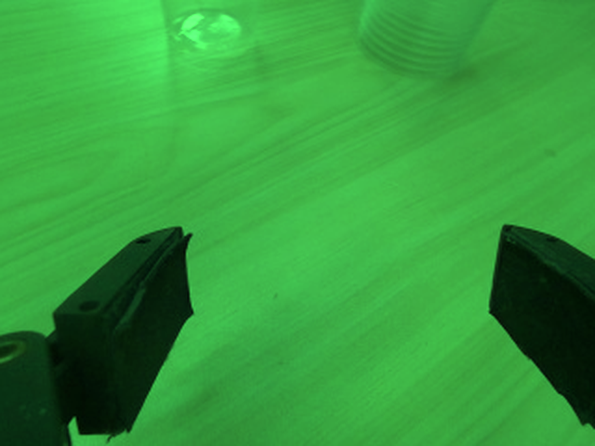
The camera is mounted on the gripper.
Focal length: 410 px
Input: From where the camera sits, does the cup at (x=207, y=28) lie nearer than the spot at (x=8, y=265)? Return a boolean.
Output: false
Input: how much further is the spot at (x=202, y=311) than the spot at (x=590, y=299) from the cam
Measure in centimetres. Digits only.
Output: 7.7
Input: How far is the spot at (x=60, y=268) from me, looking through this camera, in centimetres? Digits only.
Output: 14.5
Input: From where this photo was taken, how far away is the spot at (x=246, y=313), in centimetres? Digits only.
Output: 14.7
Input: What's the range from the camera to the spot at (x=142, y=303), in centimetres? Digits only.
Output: 7.3
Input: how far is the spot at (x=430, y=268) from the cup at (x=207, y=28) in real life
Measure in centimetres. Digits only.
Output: 18.0
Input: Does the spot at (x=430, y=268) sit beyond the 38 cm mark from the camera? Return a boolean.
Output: false
